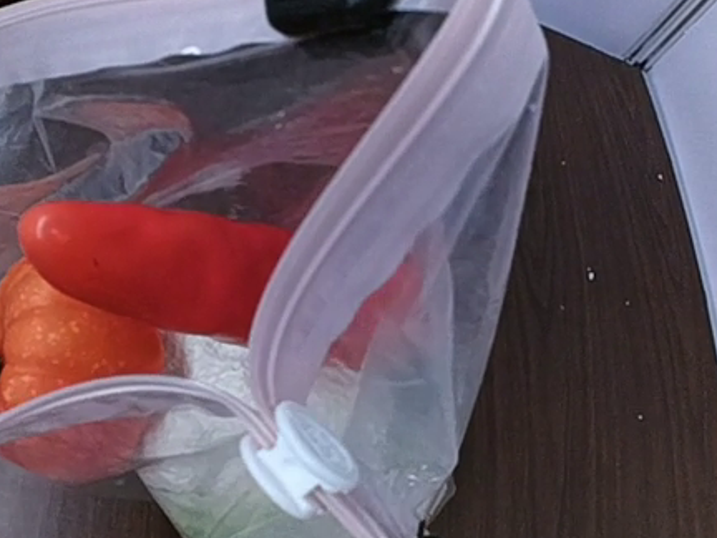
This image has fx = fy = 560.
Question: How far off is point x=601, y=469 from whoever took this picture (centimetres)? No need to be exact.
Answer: 41 cm

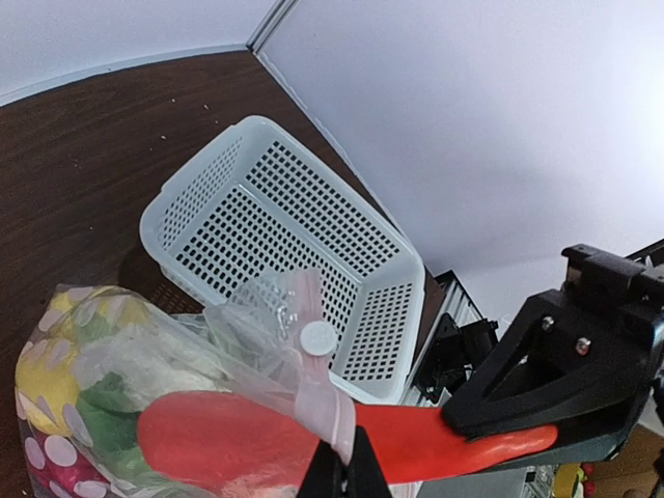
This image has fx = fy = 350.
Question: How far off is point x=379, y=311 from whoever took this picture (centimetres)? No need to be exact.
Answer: 51 cm

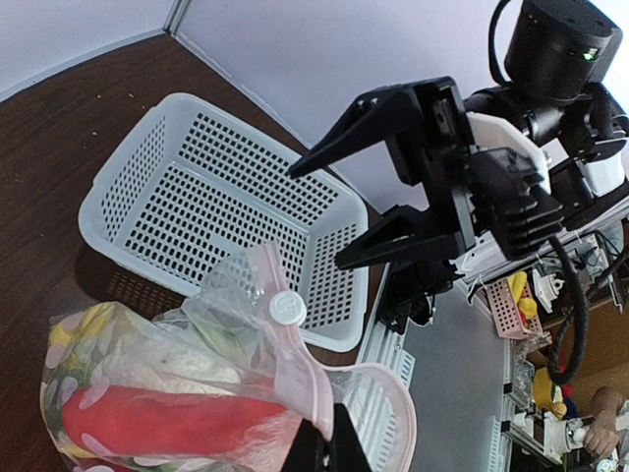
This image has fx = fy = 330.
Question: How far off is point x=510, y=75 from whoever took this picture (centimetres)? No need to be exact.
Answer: 17 cm

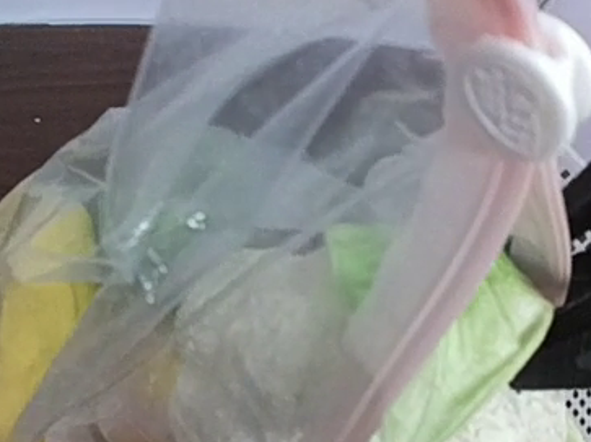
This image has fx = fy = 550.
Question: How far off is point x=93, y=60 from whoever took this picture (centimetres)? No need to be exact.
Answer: 44 cm

